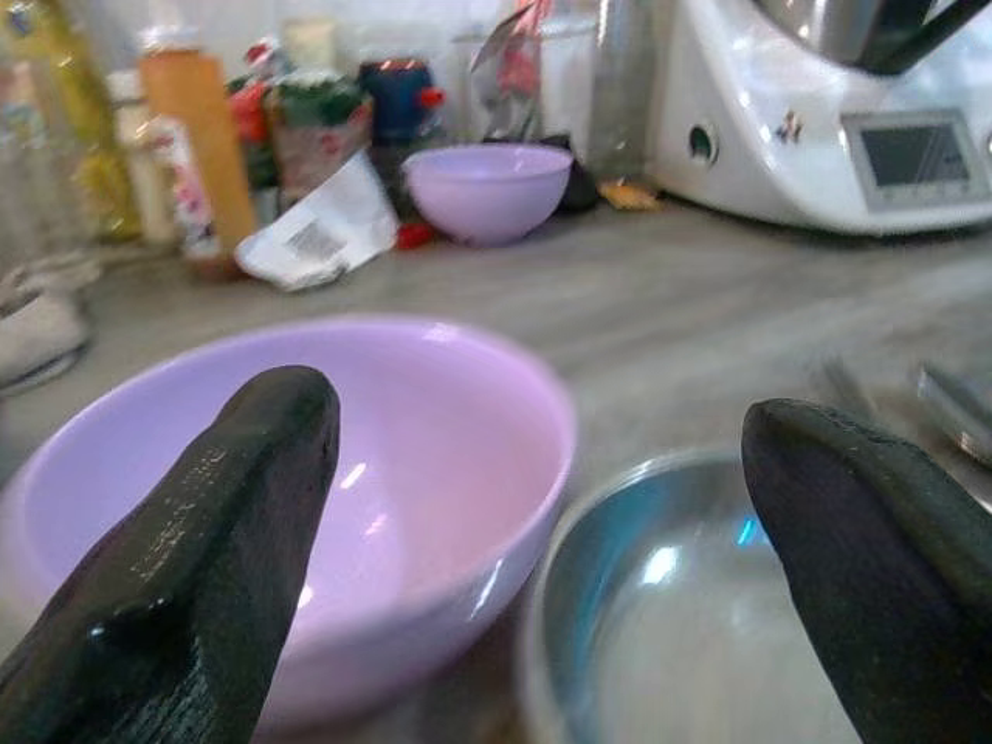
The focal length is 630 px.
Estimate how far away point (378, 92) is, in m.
0.563
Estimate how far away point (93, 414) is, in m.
0.183
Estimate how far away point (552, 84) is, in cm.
60.3
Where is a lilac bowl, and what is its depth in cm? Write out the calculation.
Location: (507, 194)
Edges: (413, 194), (563, 194)
Apparent size = 563 - 413 = 150 px
Actual size: about 12.3 cm
Distance = focal length * actual size / apparent size = 630 * 12.3 / 150 = 51.7 cm
